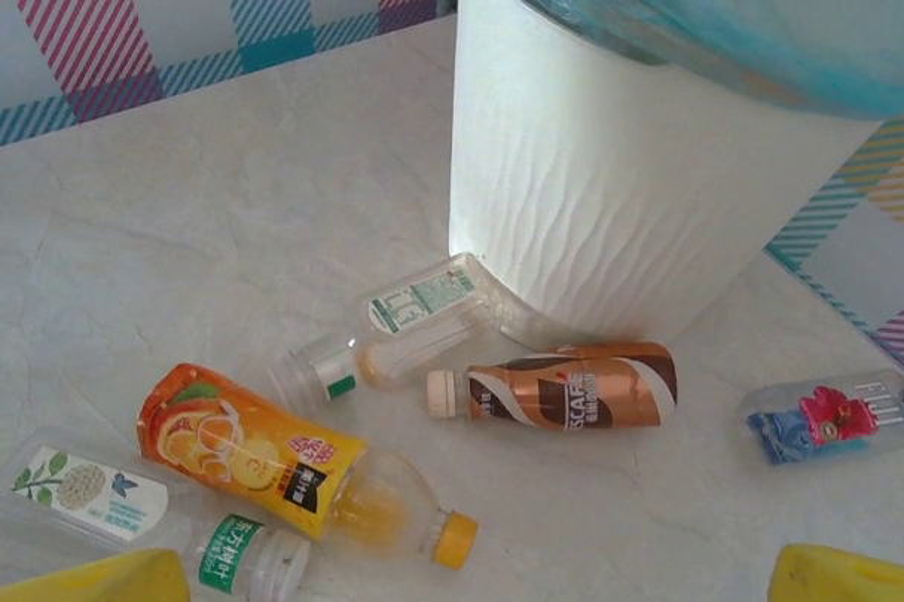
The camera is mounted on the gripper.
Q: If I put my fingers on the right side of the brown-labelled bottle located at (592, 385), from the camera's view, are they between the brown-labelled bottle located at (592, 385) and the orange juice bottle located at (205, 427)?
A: No.
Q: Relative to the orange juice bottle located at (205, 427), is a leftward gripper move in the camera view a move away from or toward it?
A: Toward.
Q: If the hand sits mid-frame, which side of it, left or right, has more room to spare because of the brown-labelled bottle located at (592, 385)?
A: Left.
